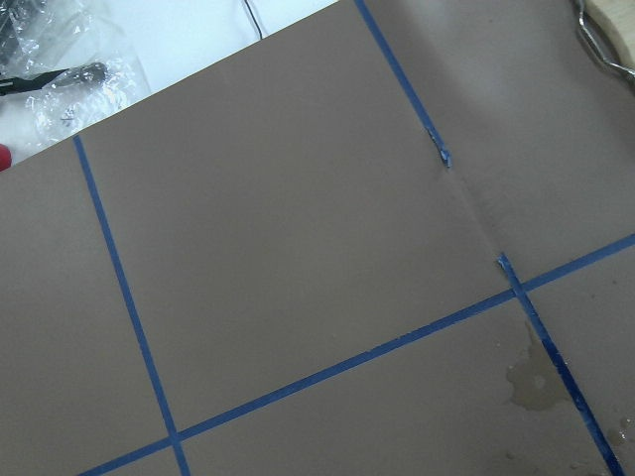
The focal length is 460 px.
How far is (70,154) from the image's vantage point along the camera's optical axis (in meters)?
0.584

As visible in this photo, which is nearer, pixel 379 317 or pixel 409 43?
pixel 379 317

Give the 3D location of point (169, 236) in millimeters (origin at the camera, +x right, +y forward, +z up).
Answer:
(-175, 542, 5)

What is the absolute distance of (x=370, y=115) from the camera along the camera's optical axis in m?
0.526

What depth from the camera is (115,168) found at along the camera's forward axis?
22.42 inches

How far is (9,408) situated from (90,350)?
0.121m

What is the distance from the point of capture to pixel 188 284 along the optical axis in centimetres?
52.8

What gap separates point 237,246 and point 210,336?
0.343ft

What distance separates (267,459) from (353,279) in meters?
0.208

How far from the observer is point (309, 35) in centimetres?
55.6

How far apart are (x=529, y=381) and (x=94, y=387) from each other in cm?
46.8

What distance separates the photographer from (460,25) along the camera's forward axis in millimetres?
526

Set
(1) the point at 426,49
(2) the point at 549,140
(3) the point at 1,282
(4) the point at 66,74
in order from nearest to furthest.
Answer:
(2) the point at 549,140, (1) the point at 426,49, (3) the point at 1,282, (4) the point at 66,74

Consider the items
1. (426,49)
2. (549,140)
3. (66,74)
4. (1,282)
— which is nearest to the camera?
(549,140)

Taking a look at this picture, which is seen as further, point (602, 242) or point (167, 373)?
point (167, 373)

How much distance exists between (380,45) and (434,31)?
0.062 meters

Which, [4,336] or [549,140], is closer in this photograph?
[549,140]

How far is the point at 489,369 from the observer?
45.8cm

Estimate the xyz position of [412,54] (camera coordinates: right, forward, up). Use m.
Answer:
(0.108, 0.530, 0.215)

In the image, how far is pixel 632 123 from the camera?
0.476m

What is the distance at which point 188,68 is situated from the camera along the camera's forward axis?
666mm

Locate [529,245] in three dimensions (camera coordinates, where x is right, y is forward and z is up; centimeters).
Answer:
(21.6, 47.2, -0.5)

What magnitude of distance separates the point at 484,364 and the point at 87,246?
0.470 metres
